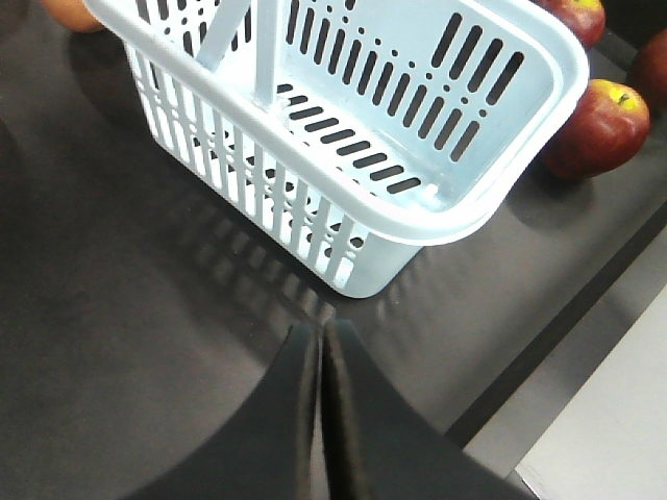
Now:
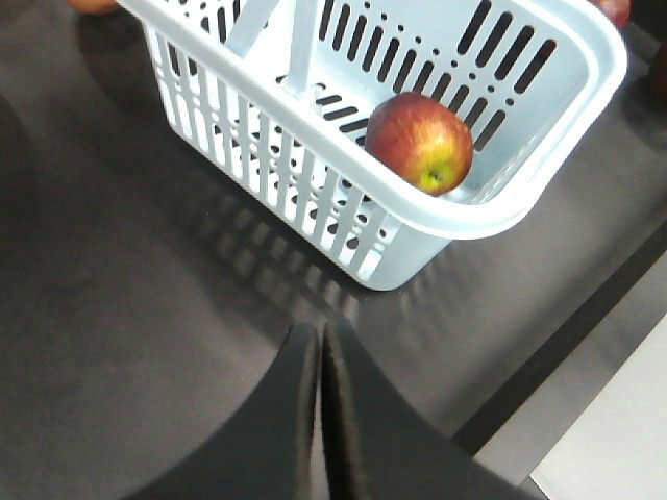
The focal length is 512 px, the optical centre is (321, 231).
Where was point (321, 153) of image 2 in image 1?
[291, 165]
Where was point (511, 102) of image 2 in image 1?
[484, 113]
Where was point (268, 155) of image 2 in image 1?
[243, 166]
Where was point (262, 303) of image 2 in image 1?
[240, 311]
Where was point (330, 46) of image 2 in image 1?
[312, 59]
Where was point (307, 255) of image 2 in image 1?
[285, 264]
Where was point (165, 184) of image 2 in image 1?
[147, 195]
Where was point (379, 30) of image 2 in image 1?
[358, 43]
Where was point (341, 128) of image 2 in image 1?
[322, 139]
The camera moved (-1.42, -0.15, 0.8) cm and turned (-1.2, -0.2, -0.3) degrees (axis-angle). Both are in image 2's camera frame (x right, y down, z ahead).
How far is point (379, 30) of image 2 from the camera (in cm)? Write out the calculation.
In image 1: (358, 43)
Lens distortion: small
Without the rotation = (358, 43) rotated by (1.2, 0.2, 0.3) degrees = (361, 31)
Disparity in x = 361 − 379 = -18 px
Pixels from centre = 361 − 321 = 40 px
Depth = (focal length × move right − pixels from centre × move ahead) / disparity = (512 × (-1.42) − 40 × 0.8) / (-18) = (-727.04 − 32) / (-18) = -759.04 / (-18) = 42.2 cm
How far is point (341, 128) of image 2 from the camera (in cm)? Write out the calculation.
In image 1: (322, 139)
Lens distortion: small
Without the rotation = (322, 139) rotated by (1.2, 0.2, 0.3) degrees = (324, 128)
Disparity in x = 324 − 341 = -17 px
Pixels from centre = 324 − 321 = 3 px
Depth = (focal length × move right − pixels from centre × move ahead) / disparity = (512 × (-1.42) − 3 × 0.8) / (-17) = (-727.04 − 2.4) / (-17) = -729.44 / (-17) = 42.9 cm
